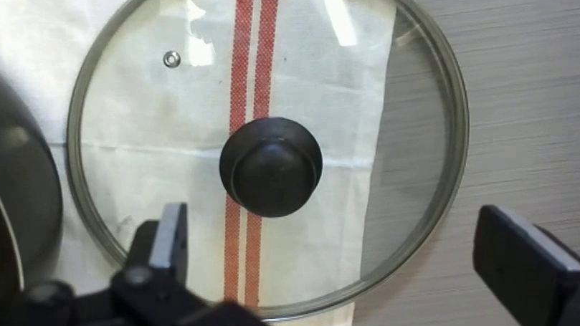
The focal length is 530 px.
A string stretched from the surface at (577, 39) to the grey countertop at (574, 85) would measure 2.8 cm.
The picture puts the grey countertop at (574, 85) at a depth of 34.3 cm.
The camera sees the surface at (577, 39) at a depth of 33.4 cm.
The picture puts the surface at (119, 33) at a depth of 30.4 cm.
From the viewpoint of this photo, the surface at (559, 65) is 33.8 cm away.
The surface at (229, 291) and the surface at (559, 65) sit about 25.3 cm from each other.
In this image, the depth of the surface at (140, 167) is roughly 33.2 cm.
The picture puts the surface at (299, 248) at a depth of 35.8 cm.
